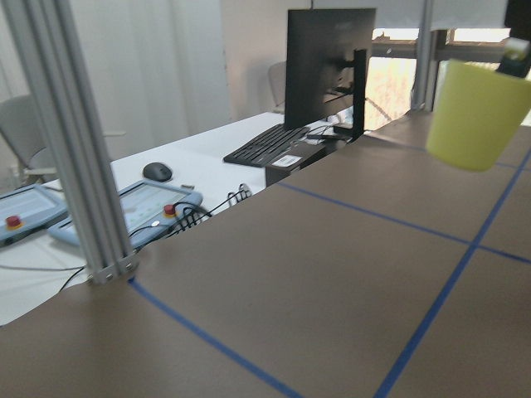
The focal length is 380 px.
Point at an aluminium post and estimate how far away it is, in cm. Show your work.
Position in the image: (75, 166)
Endpoints: (47, 143), (100, 126)
Size in the image = √((100 − 47)² + (143 − 126)²) = 56 px
Actual size ≈ 6.3 cm
Depth = focal length × actual size / size in the image = 380 × 6.3 / 56 = 42.8 cm
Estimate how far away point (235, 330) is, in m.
0.464
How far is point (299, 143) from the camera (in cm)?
120.1
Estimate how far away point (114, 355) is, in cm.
43.5
